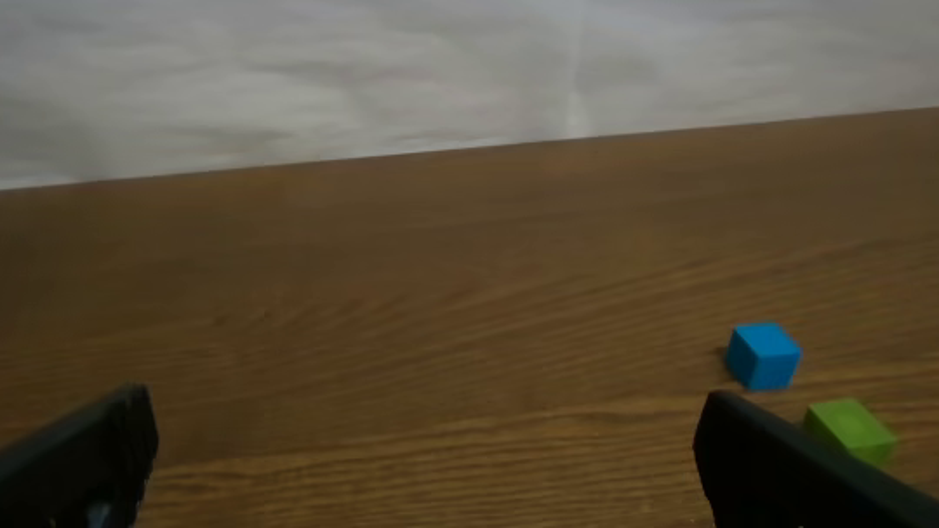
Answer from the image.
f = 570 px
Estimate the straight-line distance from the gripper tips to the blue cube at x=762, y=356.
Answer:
29.4 cm.
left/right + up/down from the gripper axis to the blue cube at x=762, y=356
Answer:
18.1 cm right, then 13.7 cm down.
